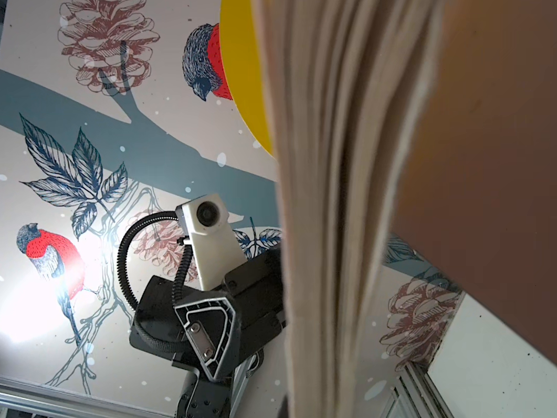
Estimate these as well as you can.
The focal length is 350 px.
| estimated depth of the spot at (13, 345) | 76.6 cm |
| range to the spot at (30, 205) | 70.0 cm |
| depth of the spot at (207, 40) | 63.8 cm |
